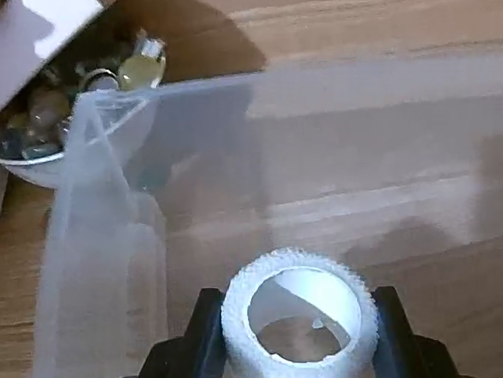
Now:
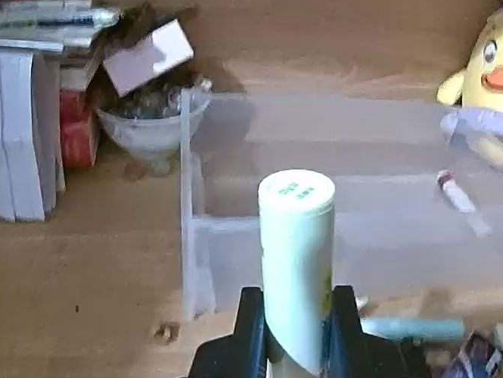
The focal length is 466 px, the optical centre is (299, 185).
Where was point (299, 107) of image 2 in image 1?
[326, 85]
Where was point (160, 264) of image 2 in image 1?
out of view
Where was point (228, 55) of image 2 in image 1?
out of view
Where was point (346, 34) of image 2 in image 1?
out of view
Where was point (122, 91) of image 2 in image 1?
out of view
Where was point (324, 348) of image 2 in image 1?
on the gripper
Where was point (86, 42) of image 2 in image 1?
out of view
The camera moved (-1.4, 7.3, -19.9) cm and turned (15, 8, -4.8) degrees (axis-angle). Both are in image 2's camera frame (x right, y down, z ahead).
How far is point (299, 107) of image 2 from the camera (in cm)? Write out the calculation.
Same point in image 1: (326, 85)
Lens distortion: small
Without the rotation = (326, 85) rotated by (-15, -8, 4.8) degrees = (264, 208)
Shift in y = 208 - 107 = 101 px
Pixels from centre = 208 - 185 = 23 px
Depth = (focal length * move down - pixels from centre * move ahead) / shift = (466 * 7.3 - 23 * (-19.9)) / 101 = (3401.8 - (-457.7)) / 101 = 3859.5 / 101 = 38.2 cm
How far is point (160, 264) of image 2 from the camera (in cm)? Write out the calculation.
Same point in image 1: out of view, so can't triangulate
Depth by eye ~ 30.7 cm
